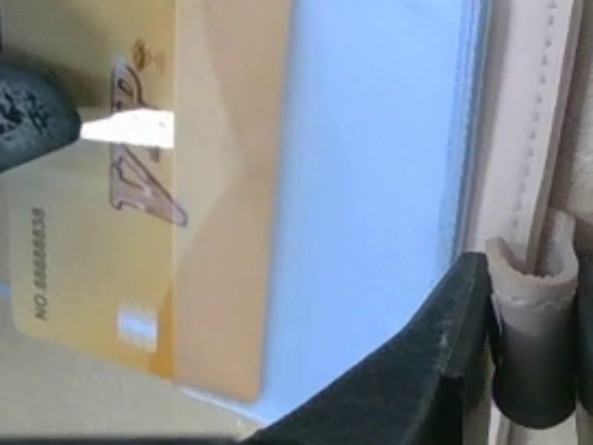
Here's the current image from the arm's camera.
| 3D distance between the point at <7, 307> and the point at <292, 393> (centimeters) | 9.0 |
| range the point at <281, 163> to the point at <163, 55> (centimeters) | 3.0 |
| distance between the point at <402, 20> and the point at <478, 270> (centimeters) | 4.4 |
